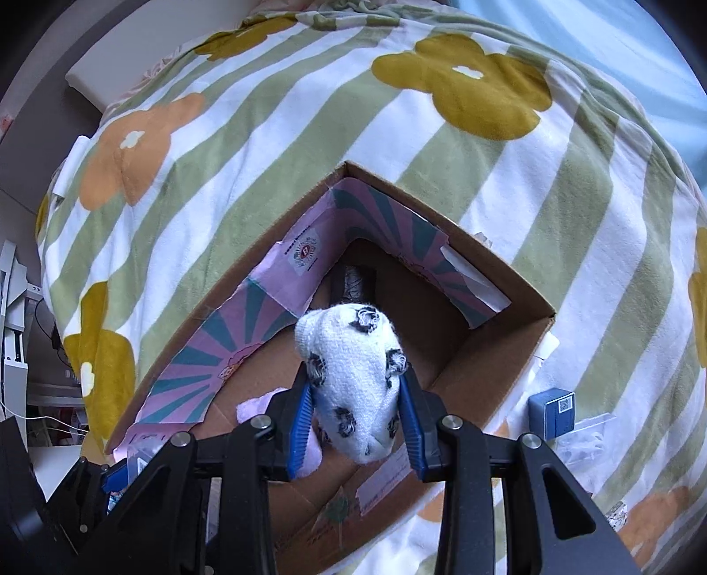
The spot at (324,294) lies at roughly 239 millimeters from the camera.
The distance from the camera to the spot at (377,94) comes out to 255 millimeters.
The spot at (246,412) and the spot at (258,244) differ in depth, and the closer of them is the spot at (258,244).
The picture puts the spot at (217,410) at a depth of 227 millimeters.
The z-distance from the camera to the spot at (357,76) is 268 millimeters.
